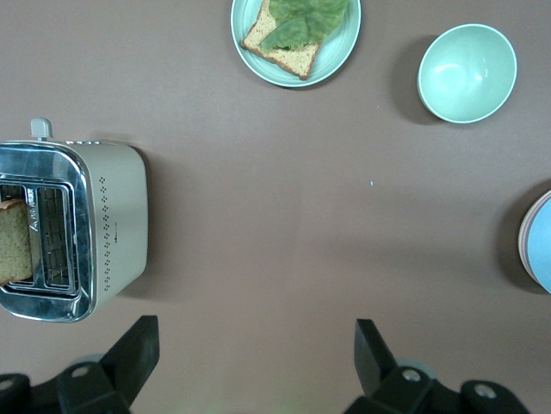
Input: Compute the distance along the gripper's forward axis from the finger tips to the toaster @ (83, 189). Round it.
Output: about 11 inches
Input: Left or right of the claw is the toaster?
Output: left
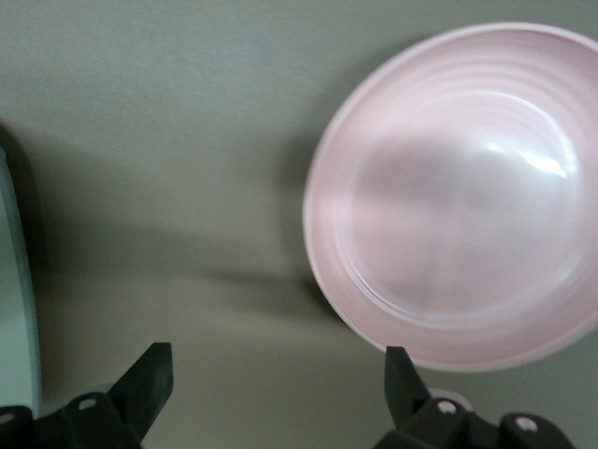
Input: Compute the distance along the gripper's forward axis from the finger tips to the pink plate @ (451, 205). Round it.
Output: about 3 inches
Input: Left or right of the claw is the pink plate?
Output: right
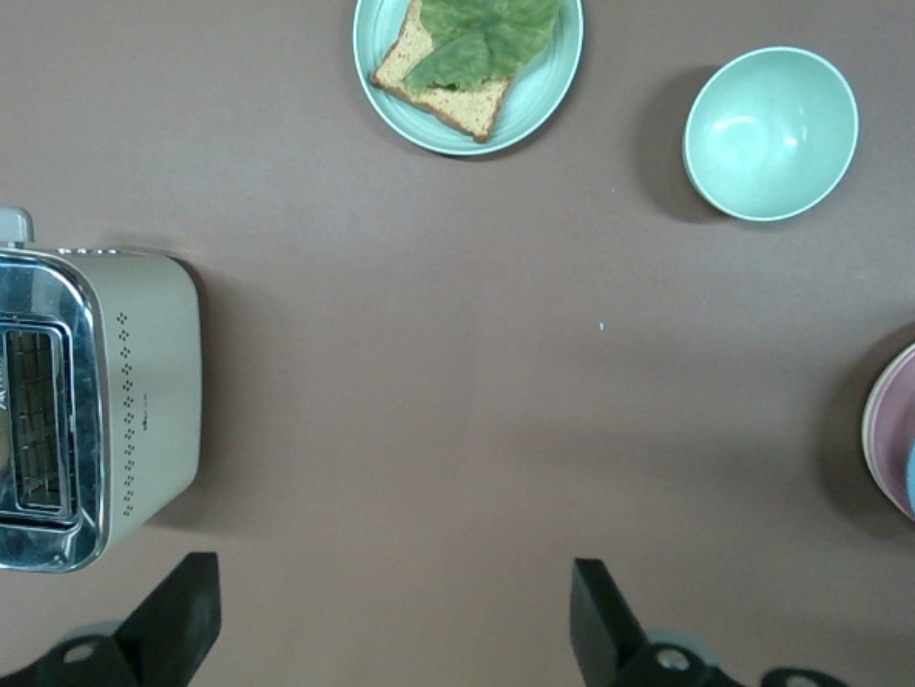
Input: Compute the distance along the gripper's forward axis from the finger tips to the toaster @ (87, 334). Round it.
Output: about 11 inches
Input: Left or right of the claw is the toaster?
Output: left
